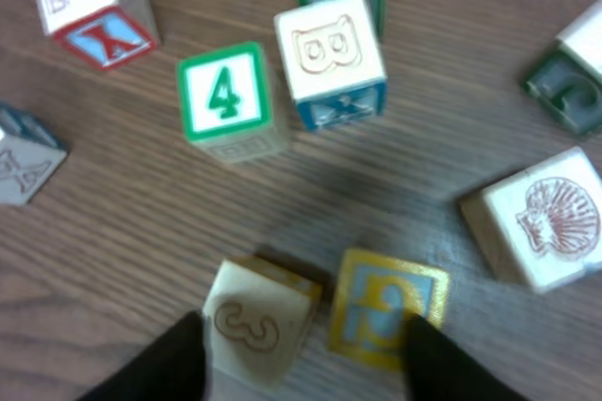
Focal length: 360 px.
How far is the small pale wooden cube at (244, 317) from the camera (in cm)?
10.7
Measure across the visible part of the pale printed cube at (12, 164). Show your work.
True size ≈ 4.0 cm
Edge pixels: (12, 108), (12, 204)
Size in the image = 204 - 108 = 96 px
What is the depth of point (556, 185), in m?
0.097
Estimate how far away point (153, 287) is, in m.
0.143
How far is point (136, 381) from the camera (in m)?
0.060
